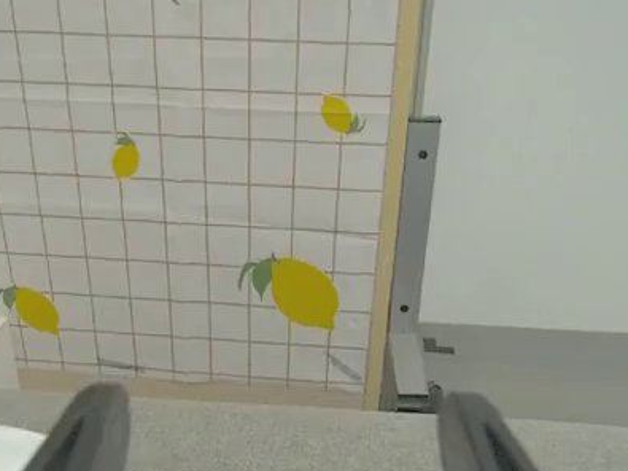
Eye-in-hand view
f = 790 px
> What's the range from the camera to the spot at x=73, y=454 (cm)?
Looks like 8.6 cm.
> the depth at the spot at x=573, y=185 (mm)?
The depth is 1020 mm.
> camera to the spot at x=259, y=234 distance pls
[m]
Approximately 0.878 m.
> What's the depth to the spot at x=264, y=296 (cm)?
90.7 cm or so.
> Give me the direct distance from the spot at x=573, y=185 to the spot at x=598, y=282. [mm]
approx 143 mm
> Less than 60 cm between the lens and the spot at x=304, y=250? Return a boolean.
False
